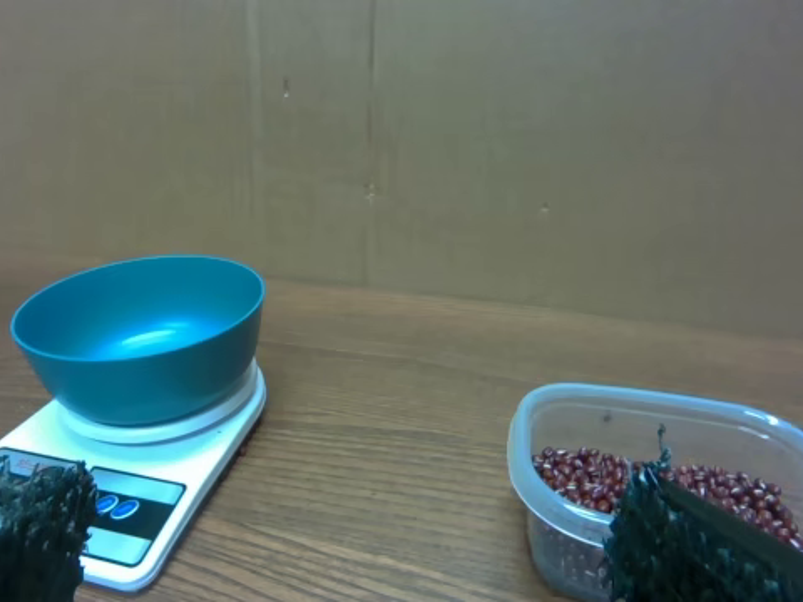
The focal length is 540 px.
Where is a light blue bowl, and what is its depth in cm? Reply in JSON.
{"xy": [138, 333], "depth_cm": 44.8}
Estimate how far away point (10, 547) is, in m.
0.073
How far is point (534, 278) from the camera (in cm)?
60.4
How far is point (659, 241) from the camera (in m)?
0.553
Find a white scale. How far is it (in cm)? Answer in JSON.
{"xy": [156, 465], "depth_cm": 34.2}
